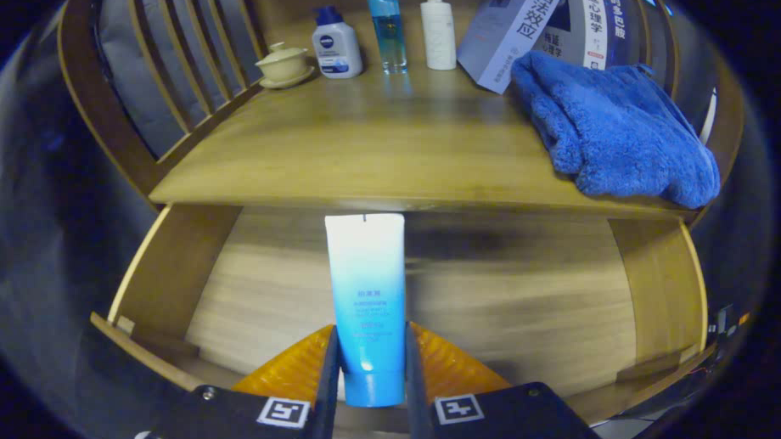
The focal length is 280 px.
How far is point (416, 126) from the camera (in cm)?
22.9
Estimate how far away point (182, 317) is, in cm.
24.0
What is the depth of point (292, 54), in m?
0.310
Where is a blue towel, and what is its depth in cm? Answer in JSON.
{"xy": [598, 146], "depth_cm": 11.9}
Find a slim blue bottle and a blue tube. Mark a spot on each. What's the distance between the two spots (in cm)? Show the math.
Slim blue bottle: pixel (384, 29), depth ≈ 27.6 cm
Blue tube: pixel (364, 235), depth ≈ 12.9 cm
Offset across the image ≈ 30.0 cm
Depth offset = 27.6 − 12.9 = 14.7 cm
Total distance = √(offset across the image² + depth offset²) = √(30.0² + 14.7²) = 33.4 cm
